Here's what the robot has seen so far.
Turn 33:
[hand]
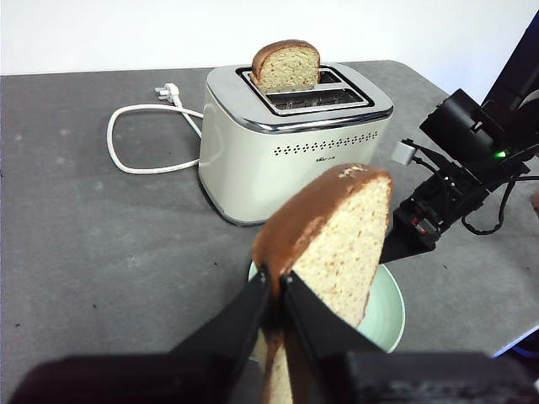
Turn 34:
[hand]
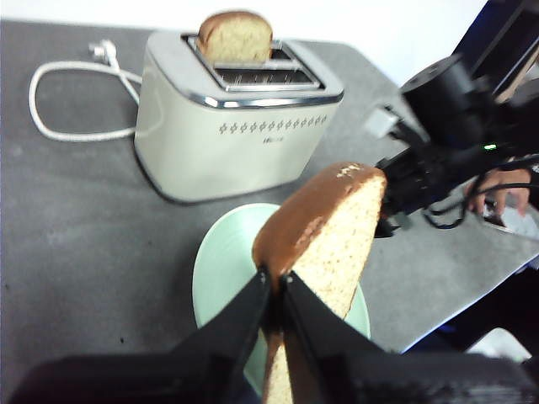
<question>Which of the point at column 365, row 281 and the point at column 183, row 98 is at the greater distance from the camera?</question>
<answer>The point at column 365, row 281</answer>
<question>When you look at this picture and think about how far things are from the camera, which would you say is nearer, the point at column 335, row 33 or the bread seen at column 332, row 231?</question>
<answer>The bread seen at column 332, row 231</answer>
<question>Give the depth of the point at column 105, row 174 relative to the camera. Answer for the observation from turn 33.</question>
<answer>About 58.2 cm</answer>
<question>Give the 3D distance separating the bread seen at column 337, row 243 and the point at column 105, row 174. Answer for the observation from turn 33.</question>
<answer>About 52.2 cm</answer>
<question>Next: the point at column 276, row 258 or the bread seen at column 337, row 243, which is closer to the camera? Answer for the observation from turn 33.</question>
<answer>The point at column 276, row 258</answer>
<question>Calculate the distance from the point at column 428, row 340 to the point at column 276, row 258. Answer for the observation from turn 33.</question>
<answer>About 44.2 cm</answer>
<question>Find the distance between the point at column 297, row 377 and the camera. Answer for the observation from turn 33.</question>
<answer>About 9.6 cm</answer>
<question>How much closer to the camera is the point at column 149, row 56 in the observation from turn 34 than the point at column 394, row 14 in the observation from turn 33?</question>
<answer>64.6 cm</answer>
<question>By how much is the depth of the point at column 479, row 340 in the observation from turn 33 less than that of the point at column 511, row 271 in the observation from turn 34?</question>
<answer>18.9 cm</answer>
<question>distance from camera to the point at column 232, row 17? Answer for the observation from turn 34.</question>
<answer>About 45.3 cm</answer>
